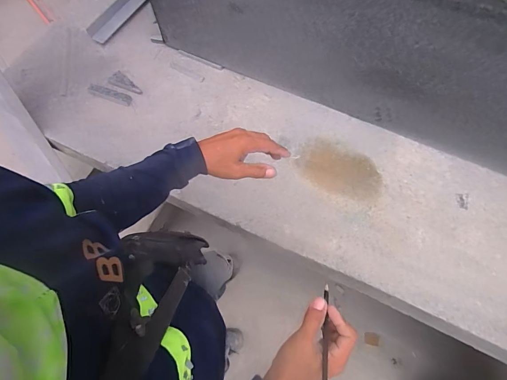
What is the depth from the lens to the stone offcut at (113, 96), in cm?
94.6
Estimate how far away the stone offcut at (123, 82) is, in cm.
95.7
